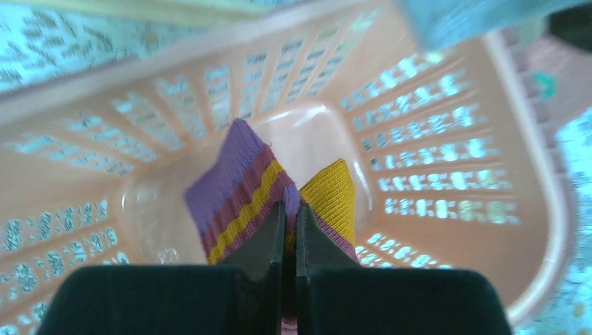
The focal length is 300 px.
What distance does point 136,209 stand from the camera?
0.271 m

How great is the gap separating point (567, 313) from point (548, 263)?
0.336m

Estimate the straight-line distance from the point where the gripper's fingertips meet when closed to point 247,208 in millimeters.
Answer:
22

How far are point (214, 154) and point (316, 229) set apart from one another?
0.679 ft

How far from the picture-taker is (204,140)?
27.8 centimetres

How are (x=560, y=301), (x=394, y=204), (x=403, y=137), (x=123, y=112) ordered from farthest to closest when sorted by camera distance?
1. (x=560, y=301)
2. (x=394, y=204)
3. (x=403, y=137)
4. (x=123, y=112)

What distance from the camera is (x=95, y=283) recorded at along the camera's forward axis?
32 mm

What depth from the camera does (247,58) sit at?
0.526ft

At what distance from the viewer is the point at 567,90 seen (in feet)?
1.008

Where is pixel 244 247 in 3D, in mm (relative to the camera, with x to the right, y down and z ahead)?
(-16, 23, 89)

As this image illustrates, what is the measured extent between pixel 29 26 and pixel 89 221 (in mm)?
180

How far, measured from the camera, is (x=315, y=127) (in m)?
0.317

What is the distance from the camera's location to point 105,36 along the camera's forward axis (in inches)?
10.72

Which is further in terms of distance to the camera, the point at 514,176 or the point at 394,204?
the point at 394,204

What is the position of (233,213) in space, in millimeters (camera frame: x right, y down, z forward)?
(-32, 22, 152)

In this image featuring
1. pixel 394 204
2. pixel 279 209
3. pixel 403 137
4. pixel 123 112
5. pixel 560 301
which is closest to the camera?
pixel 279 209

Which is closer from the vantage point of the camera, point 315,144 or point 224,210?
point 224,210

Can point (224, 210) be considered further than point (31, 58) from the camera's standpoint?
No

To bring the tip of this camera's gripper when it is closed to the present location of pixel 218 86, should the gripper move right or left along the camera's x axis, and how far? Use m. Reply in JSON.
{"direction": "left", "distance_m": 0.045}

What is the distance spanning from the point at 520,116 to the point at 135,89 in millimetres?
197

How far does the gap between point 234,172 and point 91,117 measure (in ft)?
0.243

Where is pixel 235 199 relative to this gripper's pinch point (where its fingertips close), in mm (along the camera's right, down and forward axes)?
(-29, -4, 4)

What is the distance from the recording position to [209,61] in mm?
146

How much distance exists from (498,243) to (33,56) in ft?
1.297

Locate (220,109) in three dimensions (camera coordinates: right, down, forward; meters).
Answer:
(-0.057, -0.046, 0.222)

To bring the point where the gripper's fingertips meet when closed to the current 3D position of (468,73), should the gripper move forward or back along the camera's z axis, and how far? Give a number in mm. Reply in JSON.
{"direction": "forward", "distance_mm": 22}

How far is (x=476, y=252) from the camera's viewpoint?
210 millimetres
